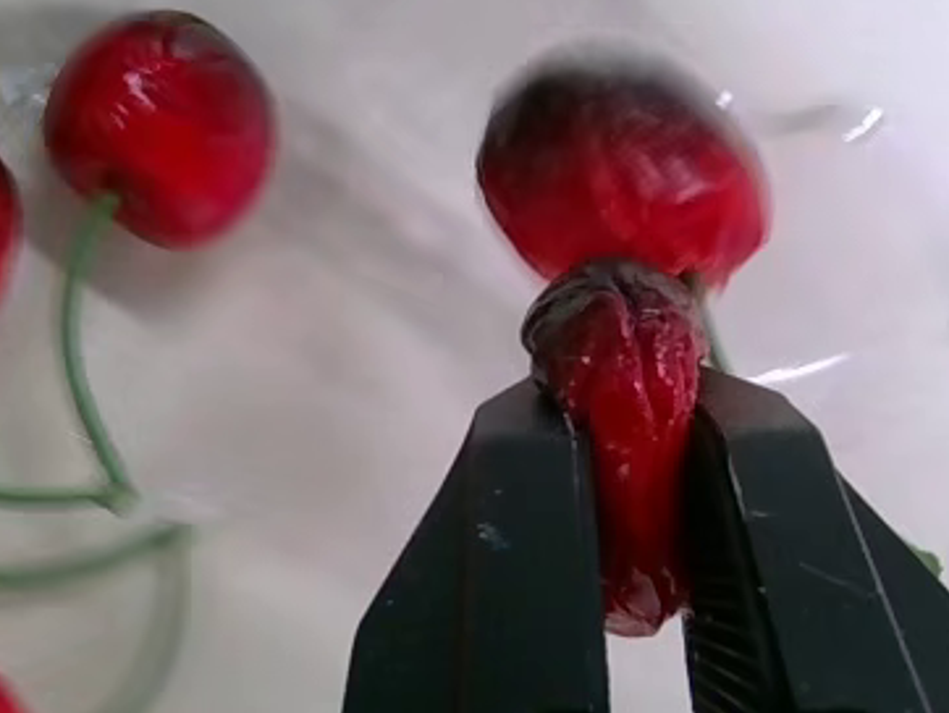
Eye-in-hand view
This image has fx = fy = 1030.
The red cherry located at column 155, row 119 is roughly 29 millimeters across.
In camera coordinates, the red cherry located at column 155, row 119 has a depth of 131 millimeters.
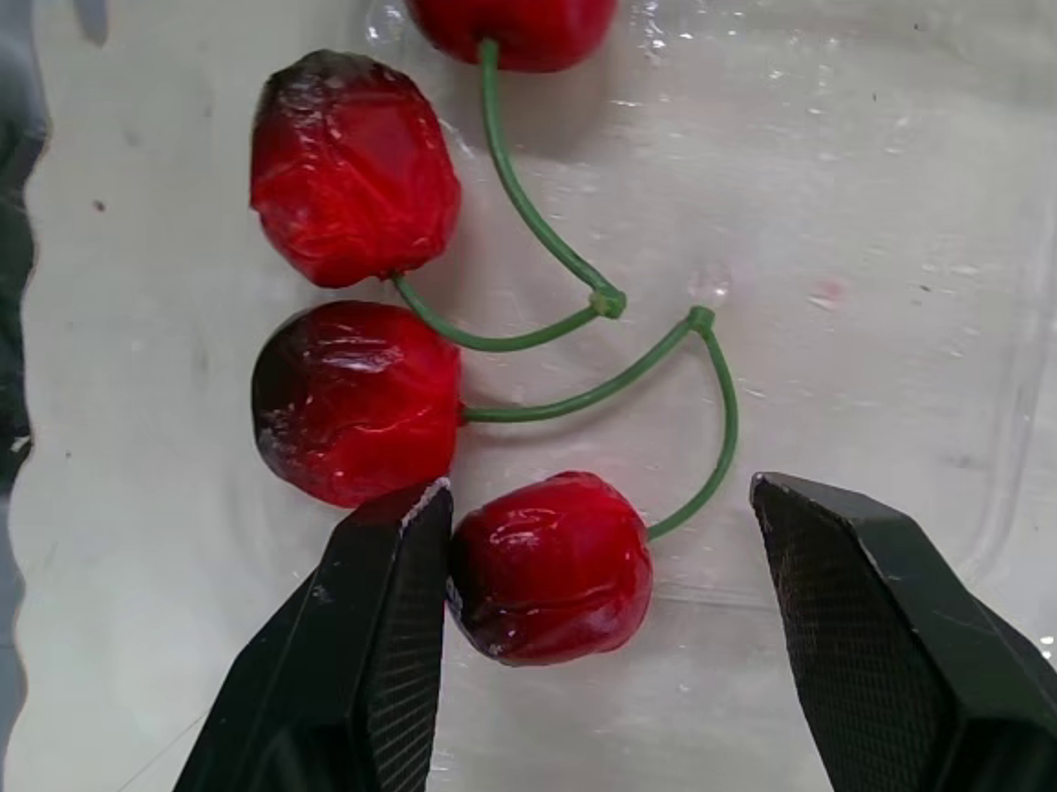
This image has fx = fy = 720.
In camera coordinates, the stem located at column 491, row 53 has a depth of 97 millimeters.
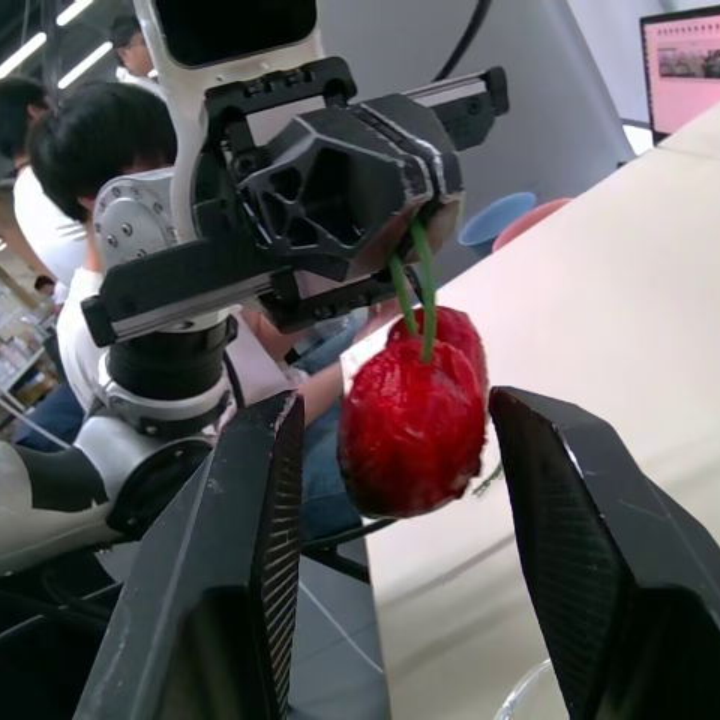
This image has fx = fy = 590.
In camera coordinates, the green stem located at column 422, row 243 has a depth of 82 millimeters.
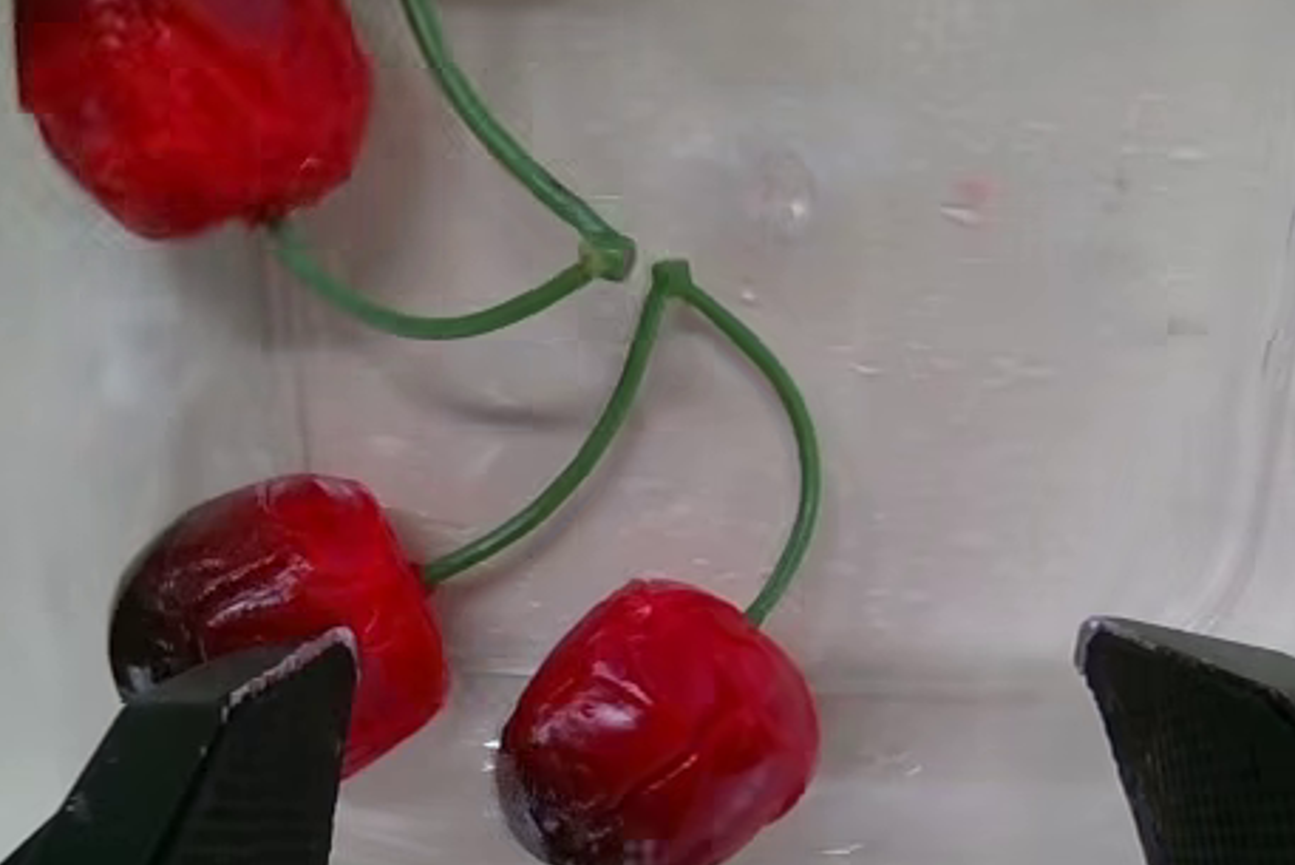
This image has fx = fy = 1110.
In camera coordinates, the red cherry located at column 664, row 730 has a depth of 99 millimeters.
